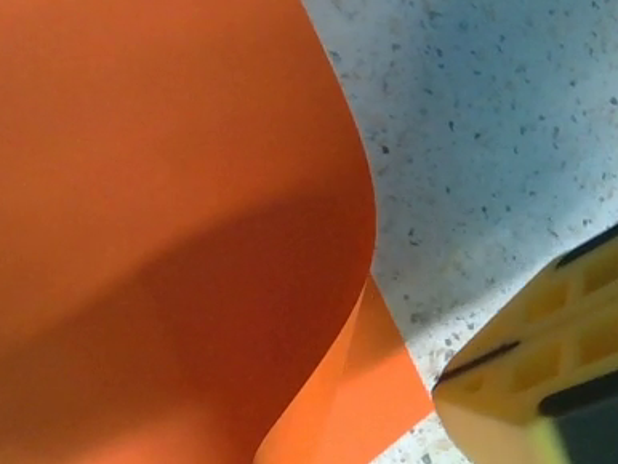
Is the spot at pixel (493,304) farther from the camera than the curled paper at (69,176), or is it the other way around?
The spot at pixel (493,304)
